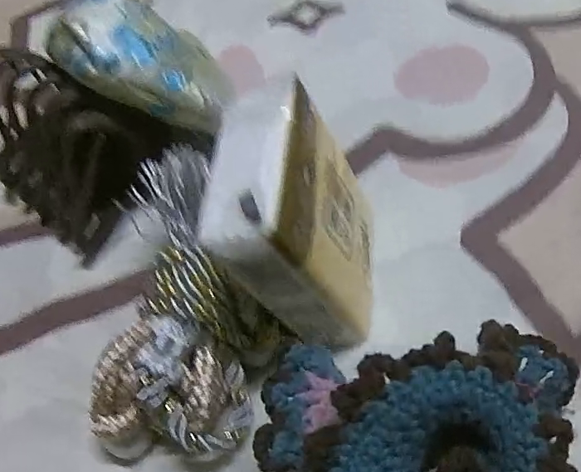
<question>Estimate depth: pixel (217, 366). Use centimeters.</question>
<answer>18.6 centimeters</answer>
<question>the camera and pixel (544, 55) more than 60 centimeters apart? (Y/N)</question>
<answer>N</answer>
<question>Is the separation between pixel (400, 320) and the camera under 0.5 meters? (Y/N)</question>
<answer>Y</answer>
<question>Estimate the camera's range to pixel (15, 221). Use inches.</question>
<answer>9.7 inches</answer>
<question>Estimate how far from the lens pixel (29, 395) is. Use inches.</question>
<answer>8.2 inches</answer>
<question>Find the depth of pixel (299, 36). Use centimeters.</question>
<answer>28.8 centimeters</answer>
